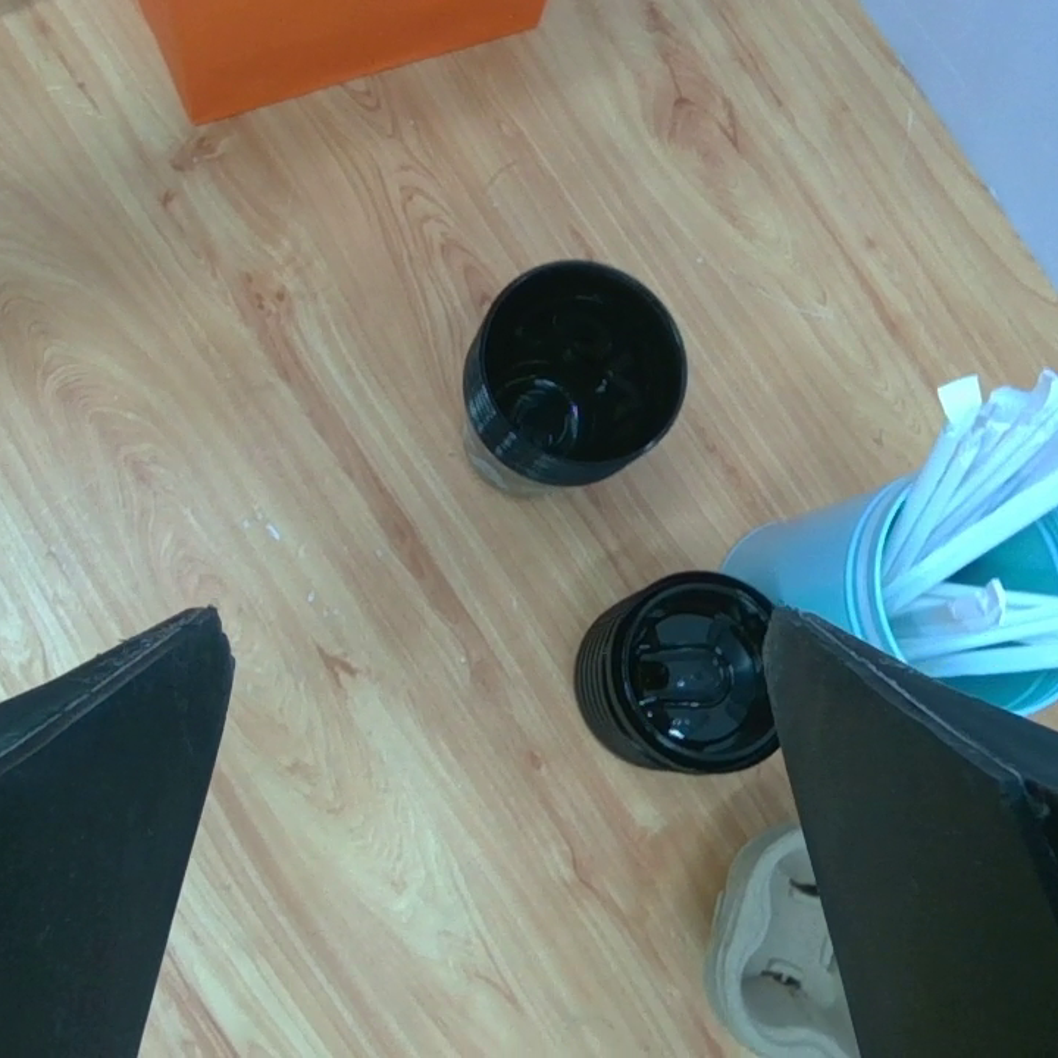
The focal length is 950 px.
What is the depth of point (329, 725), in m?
0.469
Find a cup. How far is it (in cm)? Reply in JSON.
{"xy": [575, 372], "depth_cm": 46.3}
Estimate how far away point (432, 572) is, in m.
0.492
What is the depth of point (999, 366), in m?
0.580
